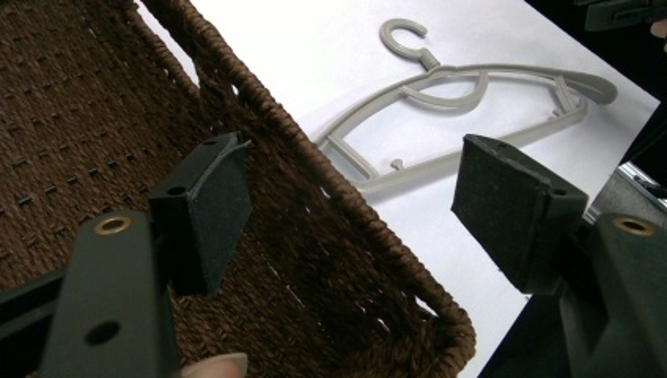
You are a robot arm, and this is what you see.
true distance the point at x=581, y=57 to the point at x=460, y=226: 38 cm
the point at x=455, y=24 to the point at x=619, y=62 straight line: 27 cm
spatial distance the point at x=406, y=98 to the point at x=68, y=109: 27 cm
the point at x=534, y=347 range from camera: 26 cm
